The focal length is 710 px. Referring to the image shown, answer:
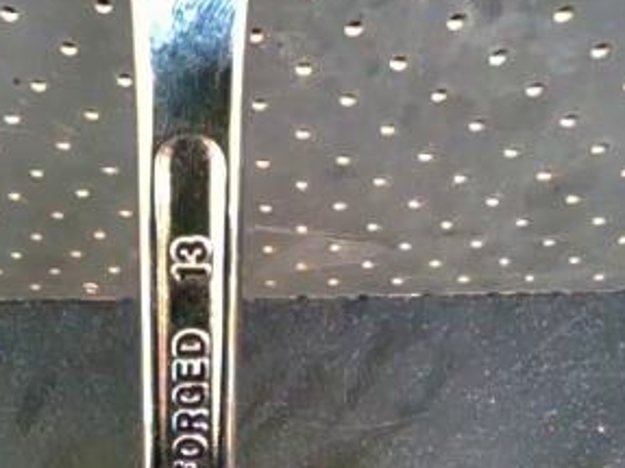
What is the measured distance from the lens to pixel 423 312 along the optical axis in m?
0.31

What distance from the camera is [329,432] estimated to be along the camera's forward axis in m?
0.28

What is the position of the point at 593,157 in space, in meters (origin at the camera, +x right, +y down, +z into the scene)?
(0.085, -0.023, 0.243)

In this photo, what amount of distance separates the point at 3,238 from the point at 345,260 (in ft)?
0.45

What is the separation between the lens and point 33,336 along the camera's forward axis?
11.74 inches

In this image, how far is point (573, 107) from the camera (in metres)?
0.22

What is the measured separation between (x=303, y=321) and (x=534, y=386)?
93 mm

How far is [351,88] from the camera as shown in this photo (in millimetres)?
210

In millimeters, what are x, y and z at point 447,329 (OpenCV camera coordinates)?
(54, 40, 306)

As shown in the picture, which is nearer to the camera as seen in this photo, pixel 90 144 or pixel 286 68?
pixel 286 68

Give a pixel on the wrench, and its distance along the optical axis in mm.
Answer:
(188, 207), 82 mm

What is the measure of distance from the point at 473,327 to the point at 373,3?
0.533 feet

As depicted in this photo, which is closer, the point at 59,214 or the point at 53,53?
the point at 53,53

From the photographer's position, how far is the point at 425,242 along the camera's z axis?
28.0cm

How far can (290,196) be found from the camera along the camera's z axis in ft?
0.82

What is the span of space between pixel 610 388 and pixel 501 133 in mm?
125

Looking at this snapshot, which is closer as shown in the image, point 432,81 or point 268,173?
point 432,81

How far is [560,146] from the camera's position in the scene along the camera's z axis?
23.8cm
